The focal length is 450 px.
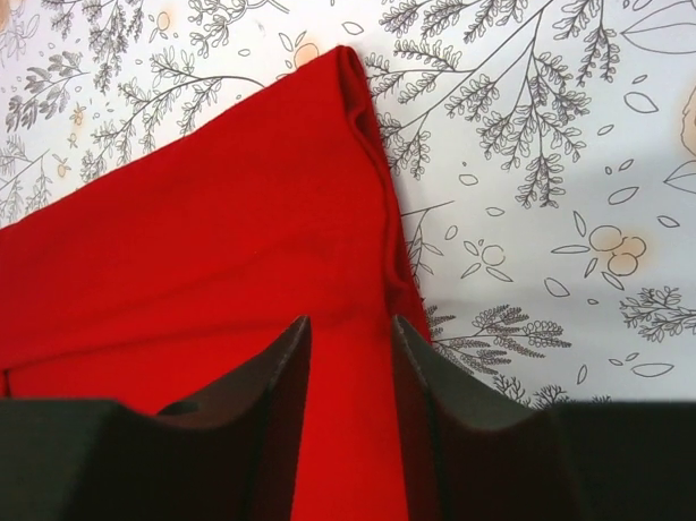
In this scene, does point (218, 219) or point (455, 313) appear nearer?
point (455, 313)

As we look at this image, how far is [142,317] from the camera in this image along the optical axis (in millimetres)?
267

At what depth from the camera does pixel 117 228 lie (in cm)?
26.8

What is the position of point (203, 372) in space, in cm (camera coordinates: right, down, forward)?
(-8.2, 6.3, 25.1)

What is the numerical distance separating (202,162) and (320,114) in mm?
75

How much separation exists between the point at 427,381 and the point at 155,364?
231mm

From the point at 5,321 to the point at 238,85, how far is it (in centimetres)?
29.9

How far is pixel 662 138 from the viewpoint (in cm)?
13.1

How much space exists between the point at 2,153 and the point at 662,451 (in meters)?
0.425

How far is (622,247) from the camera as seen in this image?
0.141 m

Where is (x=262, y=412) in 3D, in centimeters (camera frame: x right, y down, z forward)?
(-1.4, 2.5, 7.3)

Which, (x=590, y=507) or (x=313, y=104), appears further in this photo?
(x=313, y=104)

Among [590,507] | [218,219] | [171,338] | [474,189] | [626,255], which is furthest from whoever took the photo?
[171,338]

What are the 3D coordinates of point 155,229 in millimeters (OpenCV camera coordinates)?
(-107, -17, 250)

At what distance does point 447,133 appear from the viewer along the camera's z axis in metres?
0.164

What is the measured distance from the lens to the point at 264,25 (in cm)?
19.8

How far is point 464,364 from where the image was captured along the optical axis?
0.174 m

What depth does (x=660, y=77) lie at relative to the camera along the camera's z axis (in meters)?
0.129

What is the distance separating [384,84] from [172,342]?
0.612 feet

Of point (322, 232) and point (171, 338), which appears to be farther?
point (171, 338)

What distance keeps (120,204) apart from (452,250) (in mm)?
198

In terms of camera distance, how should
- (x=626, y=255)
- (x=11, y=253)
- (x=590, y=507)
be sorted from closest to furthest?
(x=590, y=507), (x=626, y=255), (x=11, y=253)

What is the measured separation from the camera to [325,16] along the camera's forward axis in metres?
0.182
